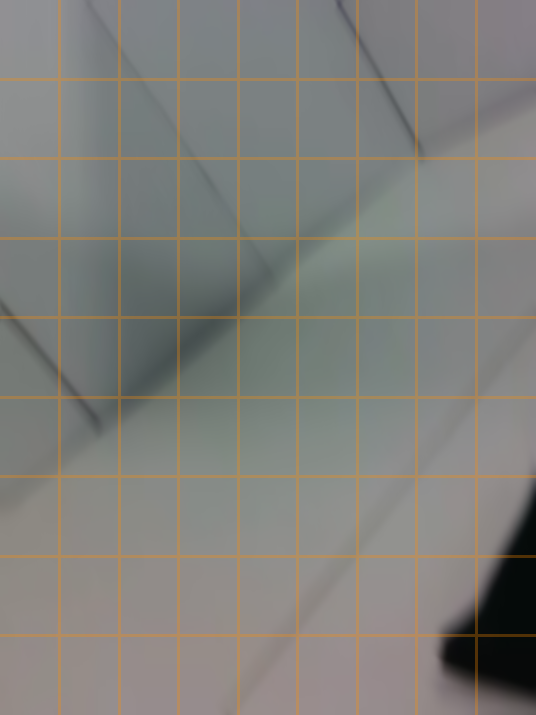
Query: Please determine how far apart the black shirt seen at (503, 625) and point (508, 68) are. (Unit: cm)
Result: 98
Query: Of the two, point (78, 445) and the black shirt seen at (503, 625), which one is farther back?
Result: point (78, 445)
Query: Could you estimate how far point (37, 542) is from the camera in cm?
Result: 62
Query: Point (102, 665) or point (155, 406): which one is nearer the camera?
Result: point (102, 665)
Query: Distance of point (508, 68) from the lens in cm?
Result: 102
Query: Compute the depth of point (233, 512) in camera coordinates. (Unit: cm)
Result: 45
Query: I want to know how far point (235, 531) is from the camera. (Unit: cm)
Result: 42
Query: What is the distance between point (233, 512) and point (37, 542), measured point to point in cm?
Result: 27
